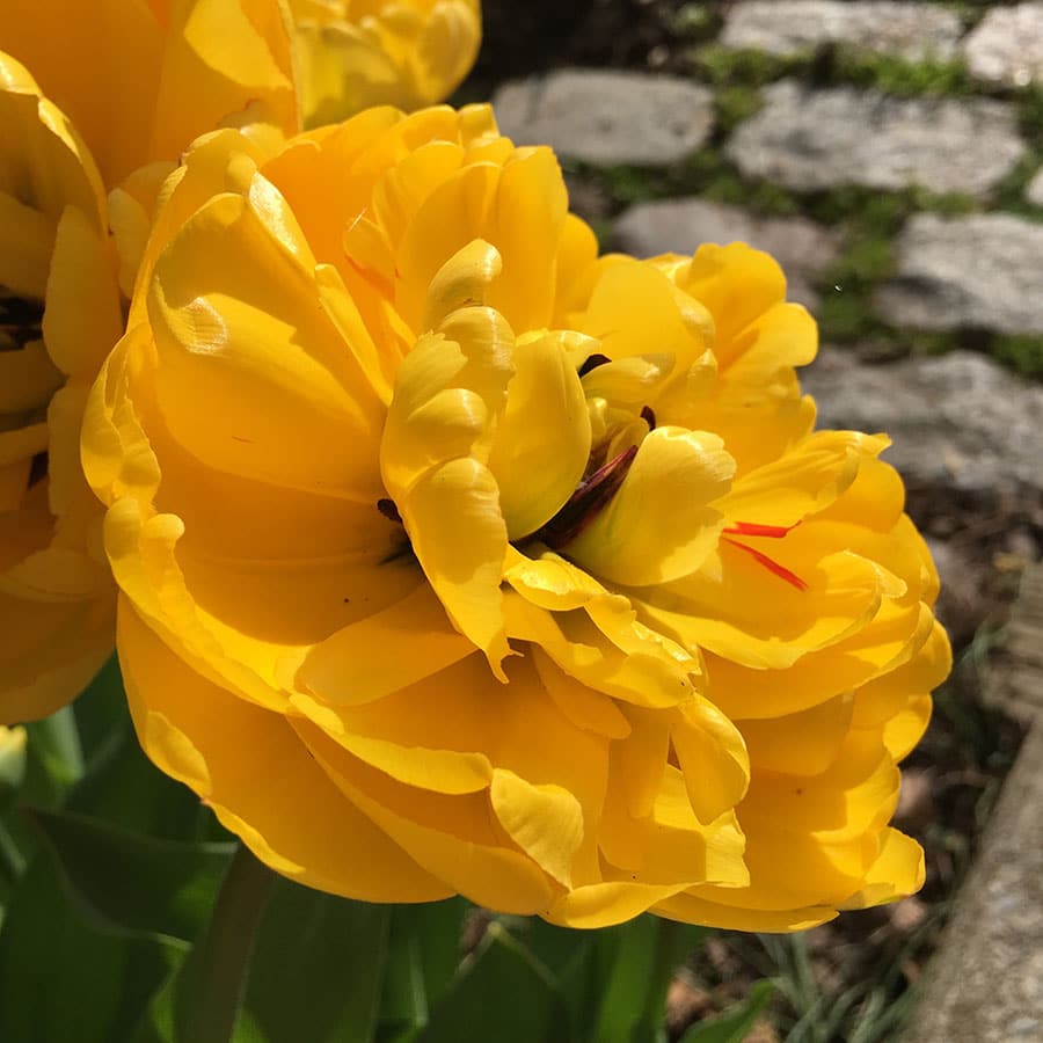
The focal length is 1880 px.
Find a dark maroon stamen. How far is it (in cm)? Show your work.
Location: (586, 501)
Opposite edges: (546, 544), (636, 446)
Size in pixels = √((636 − 546)² + (544 − 446)²) = 133 px
Actual size ≈ 1.8 cm
Depth = focal length × actual size / size in pixels = 1880 × 1.8 / 133 = 25.4 cm
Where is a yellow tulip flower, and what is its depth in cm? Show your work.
Location: (500, 547)
Opposite edges: (146, 252), (911, 889)
Size in pixels = √((911 − 146)² + (889 − 252)²) = 995 px
Actual size ≈ 12.8 cm
Depth = focal length × actual size / size in pixels = 1880 × 12.8 / 995 = 24.2 cm
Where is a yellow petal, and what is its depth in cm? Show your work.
Location: (259, 778)
Opposite edges: (119, 655), (425, 901)
Size in pixels = √((425 − 119)² + (901 − 655)²) = 393 px
Actual size ≈ 4.7 cm
Depth = focal length × actual size / size in pixels = 1880 × 4.7 / 393 = 22.5 cm
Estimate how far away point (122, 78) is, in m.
0.251
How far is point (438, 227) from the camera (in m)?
0.246
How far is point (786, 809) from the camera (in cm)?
25.7
